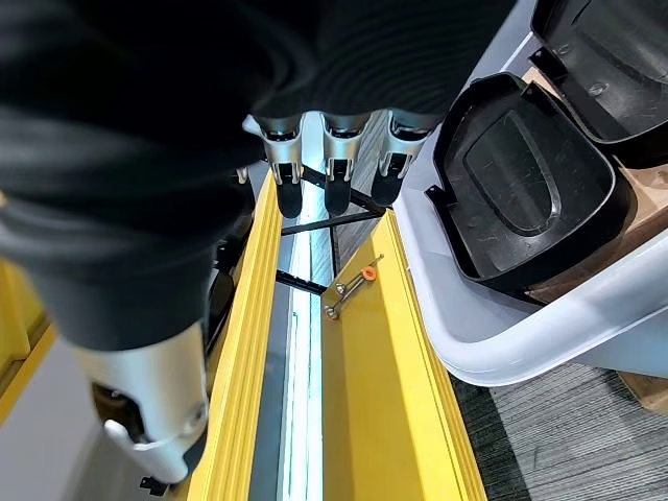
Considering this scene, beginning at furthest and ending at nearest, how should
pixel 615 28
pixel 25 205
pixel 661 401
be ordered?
1. pixel 661 401
2. pixel 615 28
3. pixel 25 205

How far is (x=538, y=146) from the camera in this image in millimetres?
273

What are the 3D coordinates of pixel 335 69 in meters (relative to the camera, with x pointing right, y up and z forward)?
(0.003, 0.039, 0.066)

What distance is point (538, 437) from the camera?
1.850ft

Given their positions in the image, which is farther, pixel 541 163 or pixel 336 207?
pixel 541 163

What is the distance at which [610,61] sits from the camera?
0.241 meters

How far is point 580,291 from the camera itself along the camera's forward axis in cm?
15.5

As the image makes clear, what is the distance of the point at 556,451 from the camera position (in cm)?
53.4

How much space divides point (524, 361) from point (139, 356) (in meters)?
0.177

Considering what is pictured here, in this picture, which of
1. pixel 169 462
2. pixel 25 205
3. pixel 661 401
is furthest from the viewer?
pixel 661 401

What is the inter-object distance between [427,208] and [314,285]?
691mm

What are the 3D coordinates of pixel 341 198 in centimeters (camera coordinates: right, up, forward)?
(1.2, 3.5, 16.9)

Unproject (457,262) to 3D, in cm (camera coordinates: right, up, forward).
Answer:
(11.5, 0.3, 27.2)

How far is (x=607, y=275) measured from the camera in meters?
0.148

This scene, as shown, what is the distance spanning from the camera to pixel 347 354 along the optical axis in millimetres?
779

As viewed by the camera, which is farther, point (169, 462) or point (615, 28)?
point (615, 28)

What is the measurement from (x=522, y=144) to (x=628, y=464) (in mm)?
494

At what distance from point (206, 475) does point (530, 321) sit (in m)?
0.264

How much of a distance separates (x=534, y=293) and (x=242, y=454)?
28.2 centimetres

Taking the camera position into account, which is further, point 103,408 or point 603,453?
point 603,453

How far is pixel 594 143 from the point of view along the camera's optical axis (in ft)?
0.763

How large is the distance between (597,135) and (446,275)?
145 mm

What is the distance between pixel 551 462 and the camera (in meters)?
0.536
